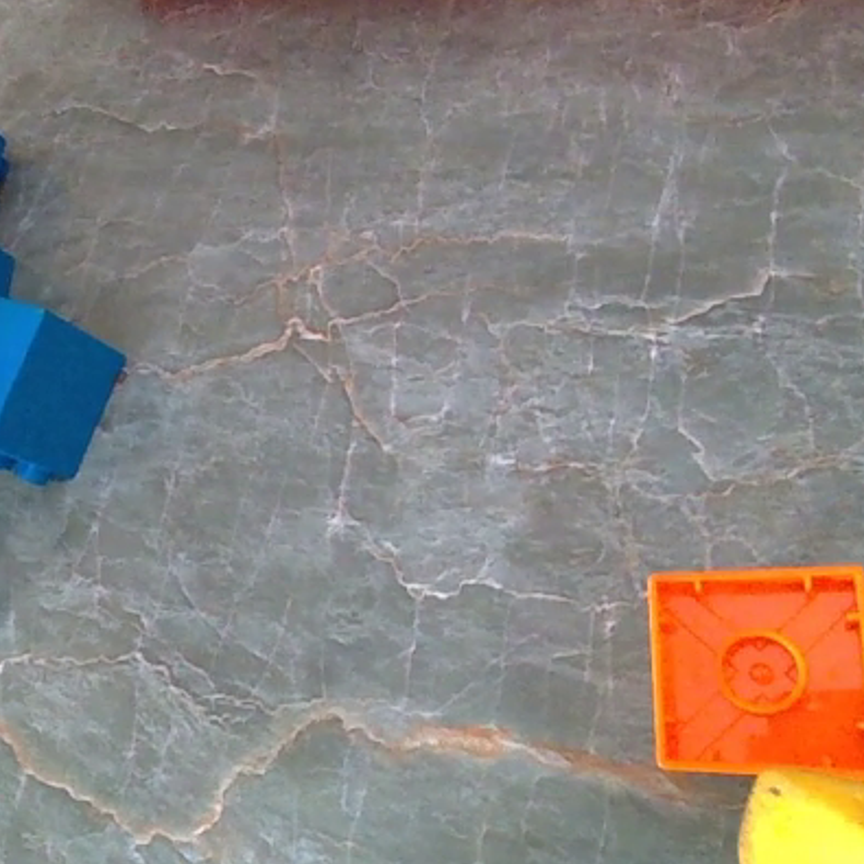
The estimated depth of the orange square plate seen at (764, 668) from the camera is one hundred thirty-seven millimetres.
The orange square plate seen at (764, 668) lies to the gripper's right.
